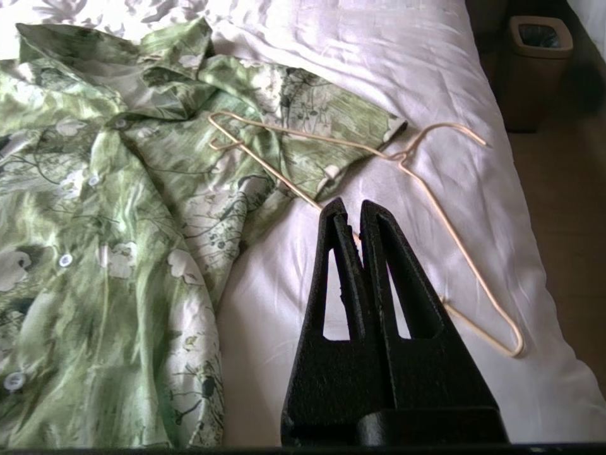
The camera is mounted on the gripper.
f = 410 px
1. Depth of the shirt at (x=80, y=208) from the viewer? Answer in a sentence.
I'd say 419 mm.
2. I'd like the distance from the camera to the spot at pixel (x=277, y=236). Tell me briefly.
387 mm from the camera.
3. From the camera, how far is the spot at pixel (x=53, y=183)? Tell me briefly.
Estimated at 455 mm.
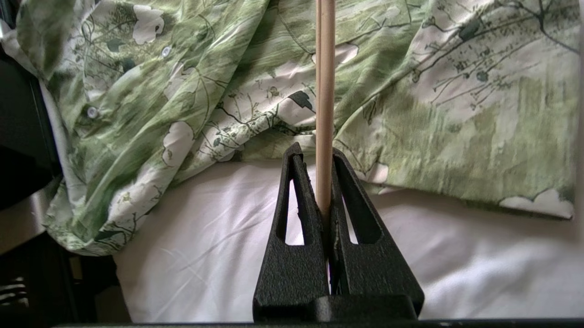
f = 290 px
4. Depth of the spot at pixel (x=84, y=146) from the viewer? Answer in a sentence.
I'd say 326 mm.
5. I'd like the distance from the camera to the shirt at (x=191, y=91). Tell me briefly.
265 mm from the camera.
6. From the camera, how far is the spot at pixel (x=204, y=13)? Tell me briefly.
Estimated at 316 mm.
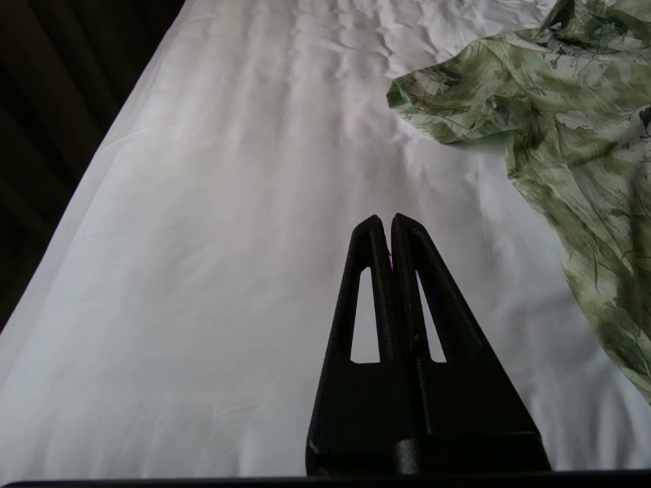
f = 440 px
7. Depth of the shirt at (x=645, y=170) from the viewer? Answer in a sentence.
I'd say 388 mm.
8. I'd like the distance from the camera to the spot at pixel (x=244, y=117). Tell me briefly.
502 mm from the camera.
9. From the camera, how far is the spot at pixel (x=74, y=160)? Tell me briefly.
Estimated at 1415 mm.
